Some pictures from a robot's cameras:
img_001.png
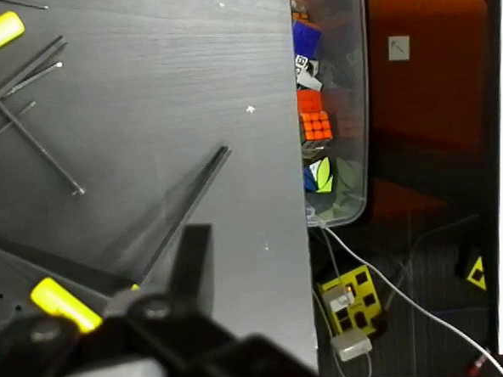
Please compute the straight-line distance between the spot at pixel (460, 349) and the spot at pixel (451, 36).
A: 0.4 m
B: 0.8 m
B
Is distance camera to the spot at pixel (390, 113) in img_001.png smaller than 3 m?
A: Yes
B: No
A
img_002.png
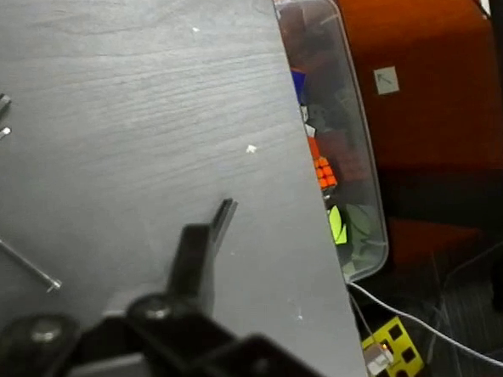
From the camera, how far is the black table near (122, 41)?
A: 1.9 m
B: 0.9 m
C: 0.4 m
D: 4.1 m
C
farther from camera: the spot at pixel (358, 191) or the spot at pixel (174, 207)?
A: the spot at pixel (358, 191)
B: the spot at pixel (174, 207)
A
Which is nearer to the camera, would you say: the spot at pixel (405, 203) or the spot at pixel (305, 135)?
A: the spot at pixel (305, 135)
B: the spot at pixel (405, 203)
A
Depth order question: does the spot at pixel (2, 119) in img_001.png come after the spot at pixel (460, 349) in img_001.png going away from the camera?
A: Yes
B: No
B
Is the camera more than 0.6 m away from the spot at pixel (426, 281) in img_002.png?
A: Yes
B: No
A
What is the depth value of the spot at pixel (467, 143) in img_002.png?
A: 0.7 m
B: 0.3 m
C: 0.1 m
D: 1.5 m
D
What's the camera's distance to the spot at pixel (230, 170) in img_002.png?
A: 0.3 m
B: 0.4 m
B
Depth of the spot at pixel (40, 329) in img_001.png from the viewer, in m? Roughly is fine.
0.1 m
